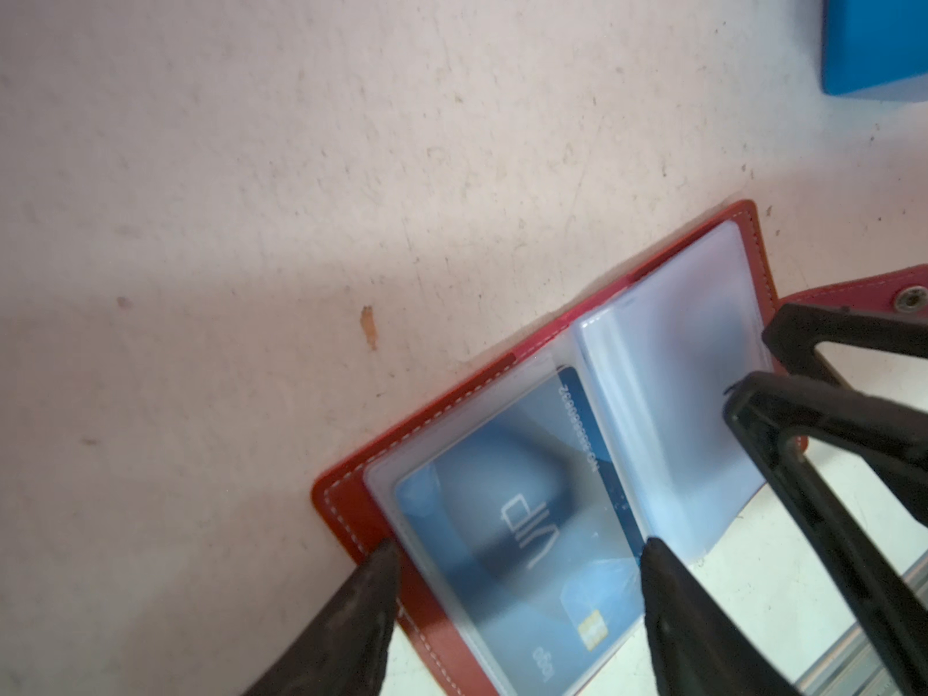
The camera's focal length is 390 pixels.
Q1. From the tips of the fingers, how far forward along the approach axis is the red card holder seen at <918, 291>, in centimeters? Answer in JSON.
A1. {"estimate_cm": 5.3}

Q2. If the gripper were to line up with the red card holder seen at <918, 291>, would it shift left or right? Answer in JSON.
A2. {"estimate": "right"}

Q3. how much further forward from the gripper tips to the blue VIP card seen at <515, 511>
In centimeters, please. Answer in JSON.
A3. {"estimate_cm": 1.5}

